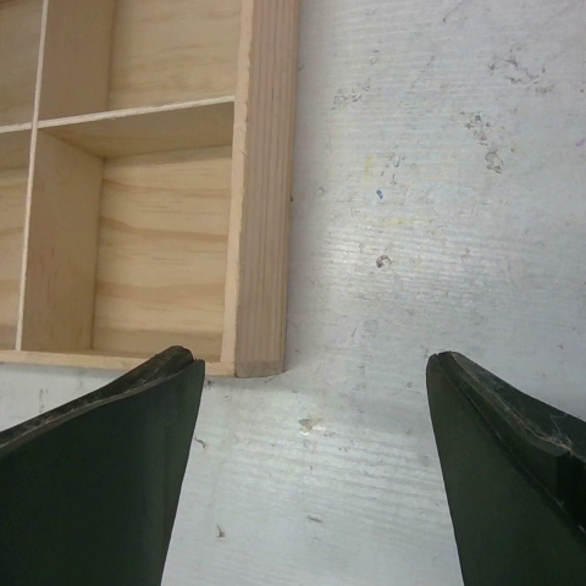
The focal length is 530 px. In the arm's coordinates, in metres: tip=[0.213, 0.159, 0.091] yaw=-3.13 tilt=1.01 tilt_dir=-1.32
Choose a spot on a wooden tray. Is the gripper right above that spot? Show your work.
Wooden tray: pixel (50, 137)
Where the gripper would land: (385, 351)
Gap right in the image ≈ -0.155 m
Gap up in the image ≈ 0.103 m
Image right, in the arm's axes = (cos(yaw), sin(yaw)) = (cos(-3.13), sin(-3.13)) = (-1.000, -0.012)
Image up, in the arm's axes = (-sin(yaw), cos(yaw)) = (0.012, -1.000)
Move = gap right · image right + gap up · image up = -0.155 · (-1.000, -0.012) + 0.103 · (0.012, -1.000) = (0.156, -0.101) m
New position = tip + move = (0.213, 0.159) + (0.156, -0.101) = (0.369, 0.058) m
Length of the move = √(0.156² + (-0.101)²) = 0.186 m
Lined up (within 0.02 m)? 0.186 ≥ 0.02, so no
